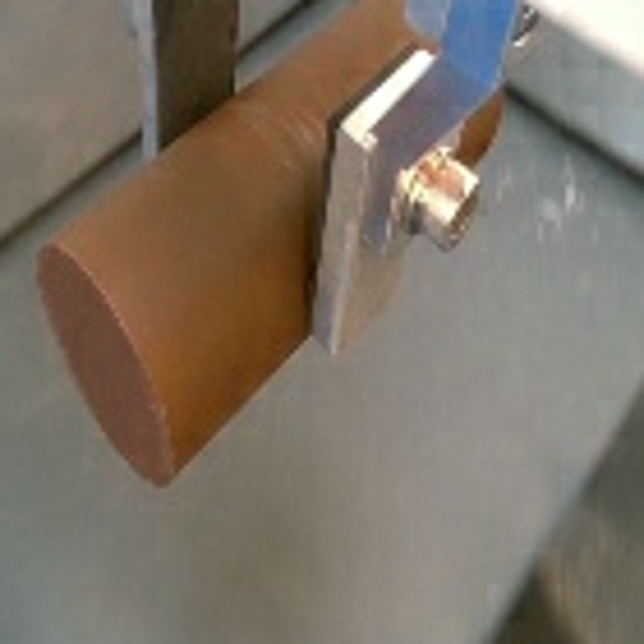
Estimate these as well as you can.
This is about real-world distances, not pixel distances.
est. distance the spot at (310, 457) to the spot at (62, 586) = 107mm.
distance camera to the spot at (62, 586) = 261mm.
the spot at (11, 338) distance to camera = 313mm.
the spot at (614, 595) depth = 279mm.
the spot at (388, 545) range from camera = 286mm.
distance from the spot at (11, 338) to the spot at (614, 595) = 260mm.
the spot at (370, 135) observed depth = 112mm.
